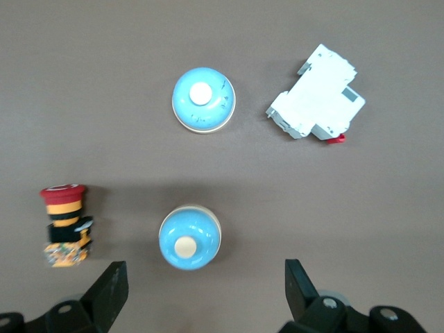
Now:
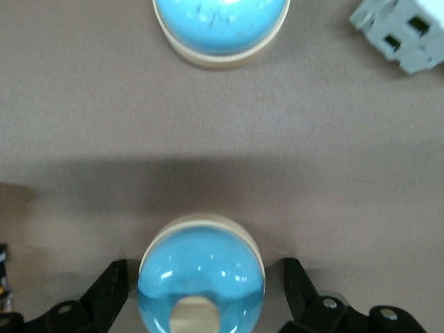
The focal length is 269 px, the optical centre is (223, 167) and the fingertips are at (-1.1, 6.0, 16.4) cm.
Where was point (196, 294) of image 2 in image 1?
[187, 236]
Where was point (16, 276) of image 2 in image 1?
[96, 233]
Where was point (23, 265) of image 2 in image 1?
[99, 227]
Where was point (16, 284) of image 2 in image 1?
[96, 237]
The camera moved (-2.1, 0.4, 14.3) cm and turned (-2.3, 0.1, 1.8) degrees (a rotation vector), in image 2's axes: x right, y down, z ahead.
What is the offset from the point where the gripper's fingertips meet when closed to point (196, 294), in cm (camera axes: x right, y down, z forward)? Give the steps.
In image 1: (187, 236)
Lens distortion: small
Corrected for the turn = (187, 236) rotated by (2.3, -0.1, -1.8) degrees = (189, 226)
Disparity in y = 226 - 294 = -68 px
Pixels from centre = 226 - 167 = 59 px
Depth = (focal length * move down - pixels from centre * move ahead) / disparity = (269 * 0.4 - 59 * 14.3) / (-68) = (107.6 - 843.7) / (-68) = -736.1 / (-68) = 10.8 cm
Right of the camera = (x - centre x) * depth / focal length = (196 - 223) * 10.8 / 269 = -1.1 cm
Down from the camera = (y - centre y) * depth / focal length = (294 - 167) * 10.8 / 269 = 5.1 cm
From the fingertips = (right, down, depth) - fingertips = (-1.1, 5.1, 10.8) - (-1.1, 6.0, 16.4) = (0.0, -0.9, -5.6) cm
Between the fingers? no
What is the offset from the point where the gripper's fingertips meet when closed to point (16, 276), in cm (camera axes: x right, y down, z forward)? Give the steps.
In image 1: (96, 233)
Lens distortion: small
Corrected for the turn = (96, 233) rotated by (2.3, -0.1, -1.8) degrees = (99, 226)
Disparity in x = 99 - 16 = 83 px
Pixels from centre = 99 - 223 = -124 px
Depth = (focal length * move right - pixels from centre * move ahead) / disparity = (269 * (-2.1) - (-124) * 14.3) / 83 = (-564.9 - (-1773.2)) / 83 = 1208.3 / 83 = 14.6 cm
Right of the camera = (x - centre x) * depth / focal length = (16 - 223) * 14.6 / 269 = -11.2 cm
Down from the camera = (y - centre y) * depth / focal length = (276 - 167) * 14.6 / 269 = 5.9 cm
From the fingertips = (right, down, depth) - fingertips = (-11.2, 5.9, 14.6) - (-1.1, 6.0, 16.4) = (-10.1, -0.1, -1.8) cm
Between the fingers? no
